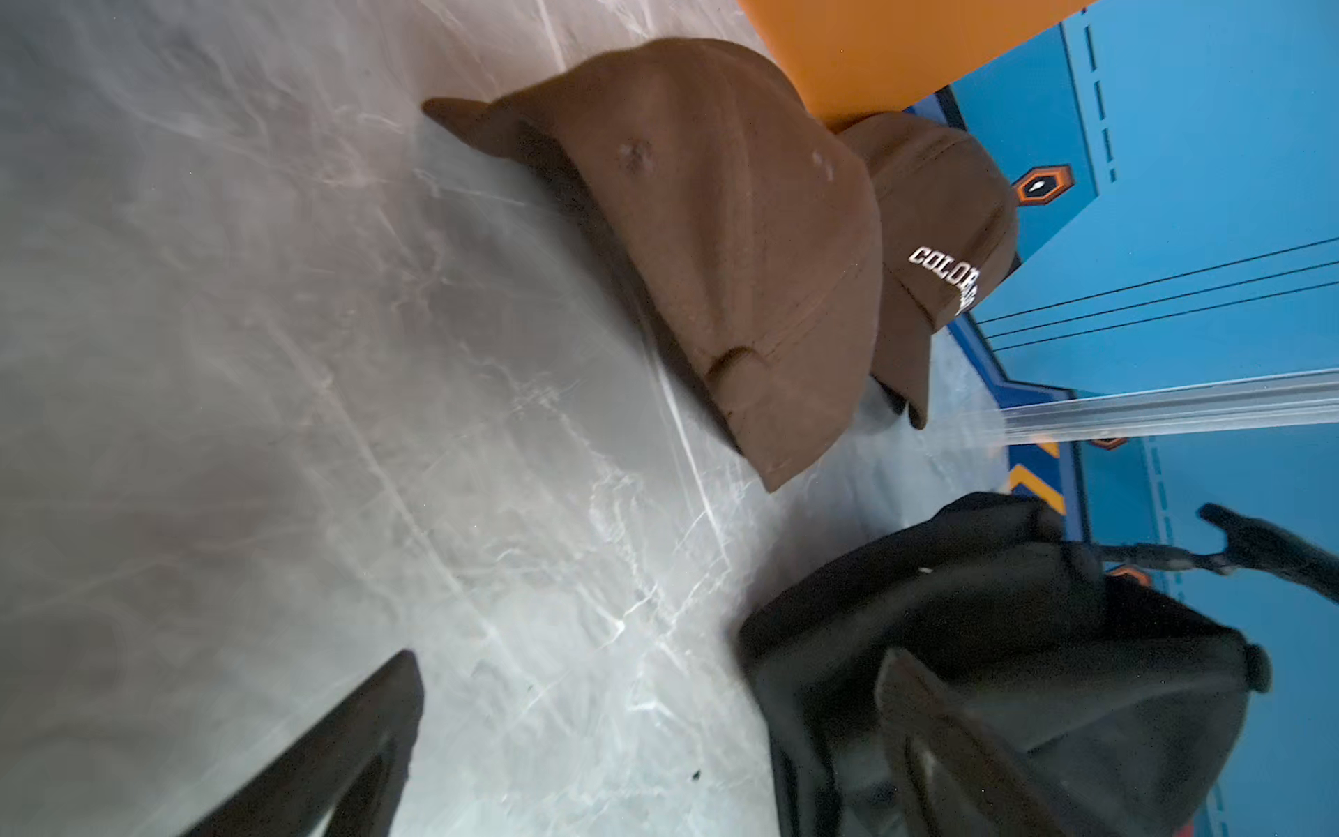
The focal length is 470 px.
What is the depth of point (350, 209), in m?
0.14
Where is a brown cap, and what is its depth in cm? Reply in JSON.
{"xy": [727, 187], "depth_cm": 11.1}
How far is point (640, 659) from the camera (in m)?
0.19
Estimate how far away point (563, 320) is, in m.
0.18
